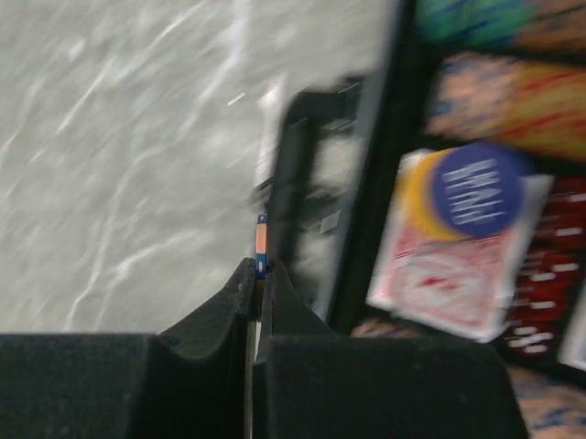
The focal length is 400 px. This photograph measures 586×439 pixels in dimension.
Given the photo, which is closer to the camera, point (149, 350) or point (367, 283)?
point (149, 350)

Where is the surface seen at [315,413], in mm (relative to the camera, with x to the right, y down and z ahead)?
(2, 15, 30)

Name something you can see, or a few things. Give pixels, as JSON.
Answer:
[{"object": "thin chip", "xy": [260, 240]}]

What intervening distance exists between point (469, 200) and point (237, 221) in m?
0.15

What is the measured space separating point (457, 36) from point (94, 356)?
212mm

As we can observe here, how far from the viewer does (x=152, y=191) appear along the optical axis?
31.0cm

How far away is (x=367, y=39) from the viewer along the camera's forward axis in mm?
240

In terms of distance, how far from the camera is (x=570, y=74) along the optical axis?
0.18 metres

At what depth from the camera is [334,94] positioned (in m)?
0.22

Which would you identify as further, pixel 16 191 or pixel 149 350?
pixel 16 191

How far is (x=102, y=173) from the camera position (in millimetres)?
324

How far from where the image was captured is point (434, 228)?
0.21 metres

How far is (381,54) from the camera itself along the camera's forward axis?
0.19 metres

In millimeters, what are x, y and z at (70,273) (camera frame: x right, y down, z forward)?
(-203, 50, 354)

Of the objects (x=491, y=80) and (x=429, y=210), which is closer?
(x=491, y=80)

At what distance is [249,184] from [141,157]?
0.10 m

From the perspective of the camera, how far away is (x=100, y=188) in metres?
0.33

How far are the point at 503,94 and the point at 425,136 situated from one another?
0.04 meters
